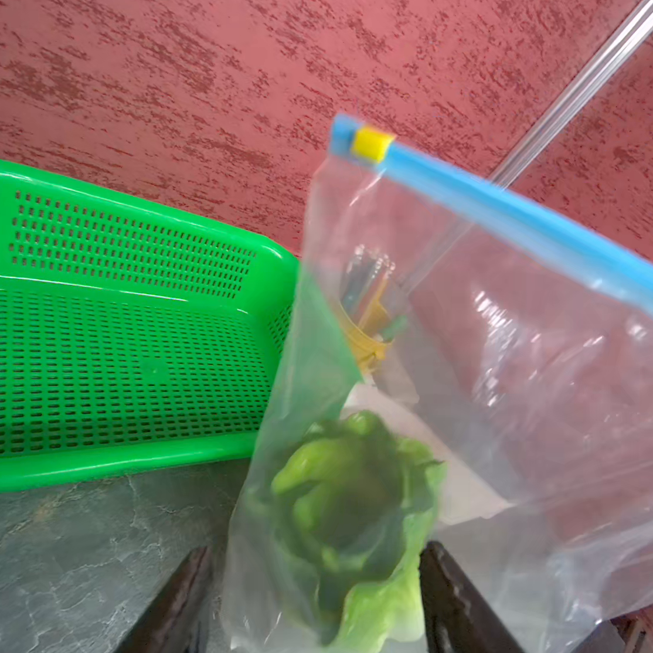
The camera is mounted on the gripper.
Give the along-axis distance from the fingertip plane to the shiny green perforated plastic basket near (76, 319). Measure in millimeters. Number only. 291
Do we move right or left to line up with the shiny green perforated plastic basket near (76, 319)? left
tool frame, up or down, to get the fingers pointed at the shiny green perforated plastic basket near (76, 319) down
